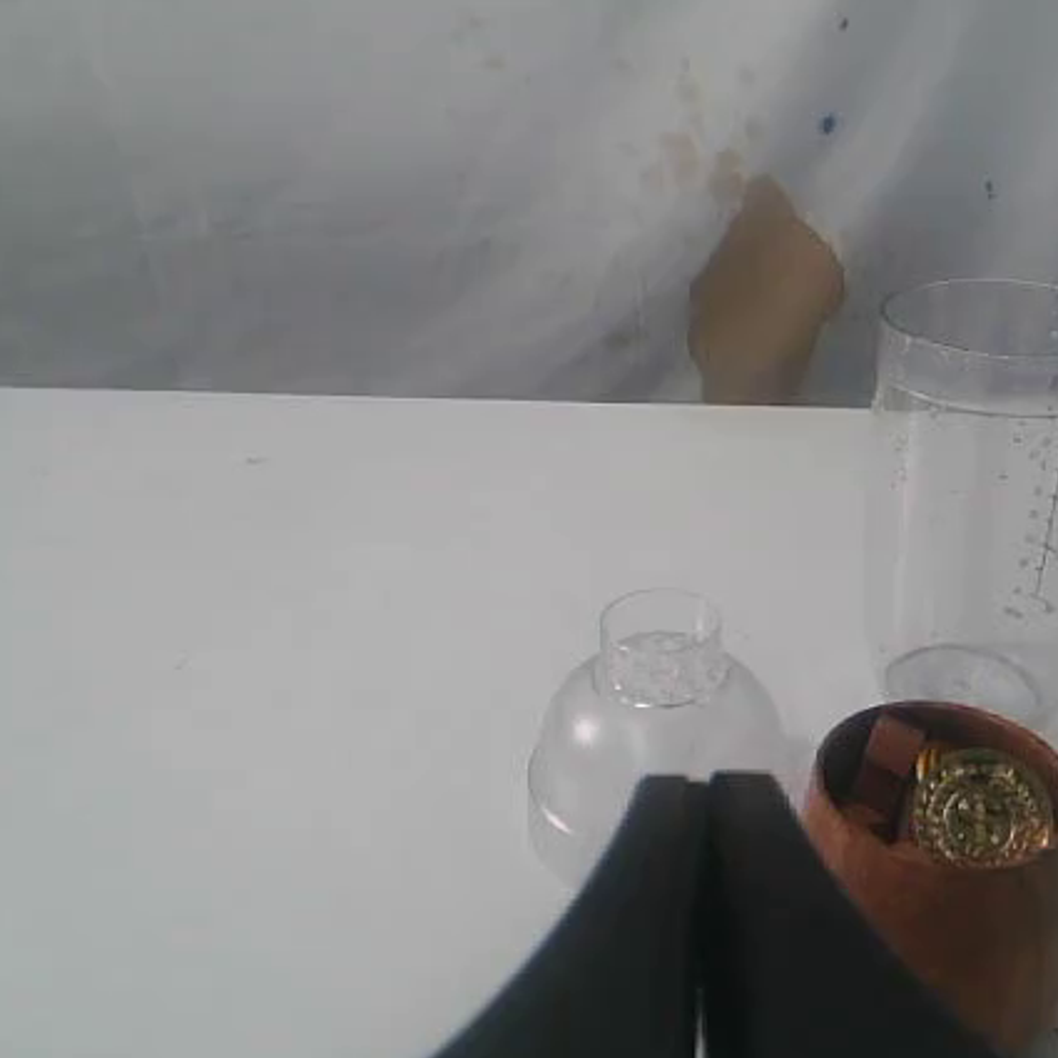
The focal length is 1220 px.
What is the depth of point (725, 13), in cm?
79.1
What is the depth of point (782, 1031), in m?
0.074
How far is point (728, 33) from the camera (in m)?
0.796
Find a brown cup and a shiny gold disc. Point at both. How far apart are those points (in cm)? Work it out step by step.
Brown cup: at (984, 937), depth ≈ 28.7 cm
Shiny gold disc: at (979, 807), depth ≈ 30.5 cm
Difference across the image ≈ 2.6 cm
Depth difference = 30.5 - 28.7 = 1.8 cm
Straight-line distance = √(difference across the image² + depth difference²) = √(2.6² + 1.8²) = 3.2 cm
